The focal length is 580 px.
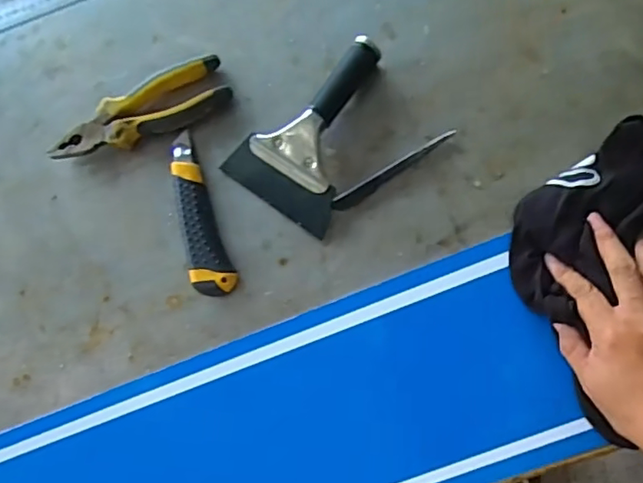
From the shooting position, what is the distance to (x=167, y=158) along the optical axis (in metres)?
0.605

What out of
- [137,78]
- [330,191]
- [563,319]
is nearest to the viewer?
[563,319]

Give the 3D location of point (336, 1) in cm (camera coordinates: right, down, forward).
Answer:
(1.5, -23.8, 59.7)

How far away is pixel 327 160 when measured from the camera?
22.43 inches

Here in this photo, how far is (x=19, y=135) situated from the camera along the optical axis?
0.630 meters

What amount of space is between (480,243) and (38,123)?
47.2 centimetres

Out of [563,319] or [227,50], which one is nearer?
[563,319]

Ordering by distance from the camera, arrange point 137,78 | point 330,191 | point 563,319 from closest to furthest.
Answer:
point 563,319 < point 330,191 < point 137,78

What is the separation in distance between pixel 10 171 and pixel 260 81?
0.284 m

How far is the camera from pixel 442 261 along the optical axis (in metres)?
0.542

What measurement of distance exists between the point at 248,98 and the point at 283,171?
0.302 ft

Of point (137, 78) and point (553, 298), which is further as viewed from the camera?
point (137, 78)

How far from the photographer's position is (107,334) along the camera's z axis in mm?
581

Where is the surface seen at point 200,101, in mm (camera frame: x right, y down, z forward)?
(-118, -135, 579)

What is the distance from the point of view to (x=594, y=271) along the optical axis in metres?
0.481

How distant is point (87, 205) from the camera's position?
608 millimetres

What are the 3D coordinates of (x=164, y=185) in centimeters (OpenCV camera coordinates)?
(-15.8, -5.5, 59.5)

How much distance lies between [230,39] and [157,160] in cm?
14.3

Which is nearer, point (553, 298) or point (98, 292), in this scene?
point (553, 298)

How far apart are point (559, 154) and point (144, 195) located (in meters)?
0.405

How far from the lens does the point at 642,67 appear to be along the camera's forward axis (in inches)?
21.18

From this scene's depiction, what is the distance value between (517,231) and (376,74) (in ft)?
0.678

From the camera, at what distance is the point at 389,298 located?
1.808ft
